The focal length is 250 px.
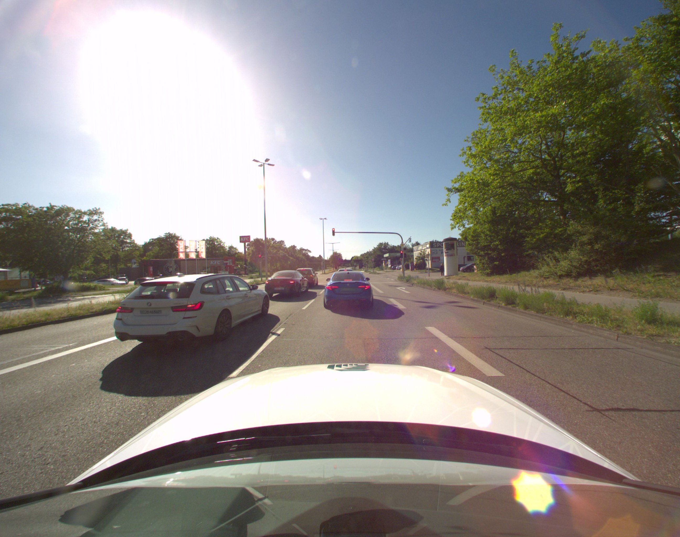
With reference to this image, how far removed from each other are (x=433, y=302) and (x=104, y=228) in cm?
3393

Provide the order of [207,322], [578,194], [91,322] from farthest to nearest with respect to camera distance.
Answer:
[578,194]
[91,322]
[207,322]

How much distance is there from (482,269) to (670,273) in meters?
11.2

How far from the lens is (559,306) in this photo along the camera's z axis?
703 centimetres

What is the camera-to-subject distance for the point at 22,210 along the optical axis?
21.2 meters

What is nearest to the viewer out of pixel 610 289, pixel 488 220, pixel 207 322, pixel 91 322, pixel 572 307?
pixel 207 322

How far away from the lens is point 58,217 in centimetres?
2335

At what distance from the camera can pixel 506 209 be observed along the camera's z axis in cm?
1870

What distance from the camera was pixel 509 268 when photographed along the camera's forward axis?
18216 mm

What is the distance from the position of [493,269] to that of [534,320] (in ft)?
42.9

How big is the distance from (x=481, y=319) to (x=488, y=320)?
0.56 ft

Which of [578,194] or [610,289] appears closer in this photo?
[610,289]

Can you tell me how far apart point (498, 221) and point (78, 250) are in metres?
36.7

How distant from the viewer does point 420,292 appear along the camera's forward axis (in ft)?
50.3

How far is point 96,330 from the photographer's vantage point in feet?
22.2

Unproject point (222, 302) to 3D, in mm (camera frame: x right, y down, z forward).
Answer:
(-2722, 778, 5665)

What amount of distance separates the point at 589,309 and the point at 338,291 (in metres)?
6.93

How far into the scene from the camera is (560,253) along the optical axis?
13.1m

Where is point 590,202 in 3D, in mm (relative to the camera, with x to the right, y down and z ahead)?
(13624, -3522, 14074)

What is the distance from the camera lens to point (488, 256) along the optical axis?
1921 centimetres

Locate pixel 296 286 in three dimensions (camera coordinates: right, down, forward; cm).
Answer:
(-260, 103, 1353)

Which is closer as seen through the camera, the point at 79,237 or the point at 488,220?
the point at 488,220
